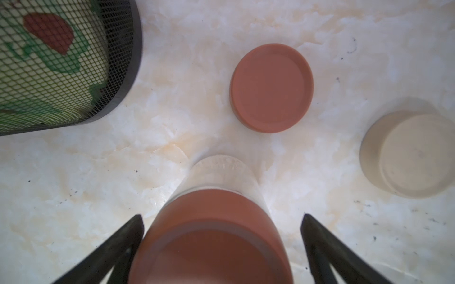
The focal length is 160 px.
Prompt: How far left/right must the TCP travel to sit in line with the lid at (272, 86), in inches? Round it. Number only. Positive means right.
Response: +2

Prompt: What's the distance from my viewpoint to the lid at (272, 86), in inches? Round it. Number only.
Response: 6

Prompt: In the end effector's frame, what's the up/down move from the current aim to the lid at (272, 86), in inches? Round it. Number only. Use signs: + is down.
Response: -2

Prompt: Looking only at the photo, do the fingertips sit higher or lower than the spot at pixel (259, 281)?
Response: higher

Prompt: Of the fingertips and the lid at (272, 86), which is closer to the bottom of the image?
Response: the fingertips

